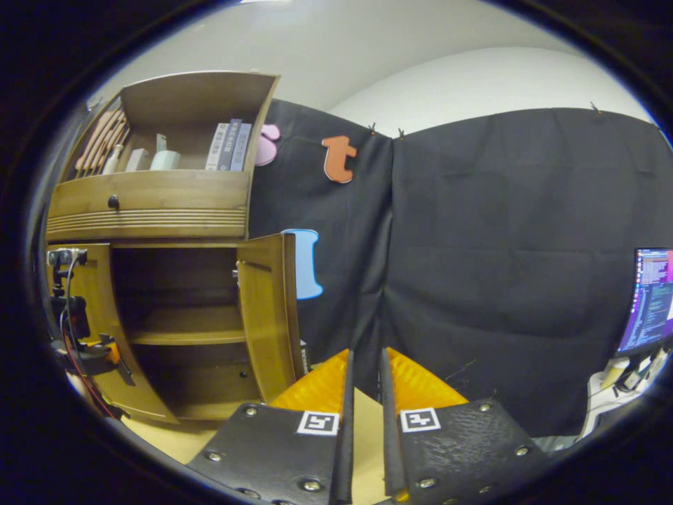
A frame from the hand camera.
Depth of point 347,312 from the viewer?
92 centimetres.
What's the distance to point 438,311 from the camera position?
76 centimetres.
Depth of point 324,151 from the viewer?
93 centimetres.
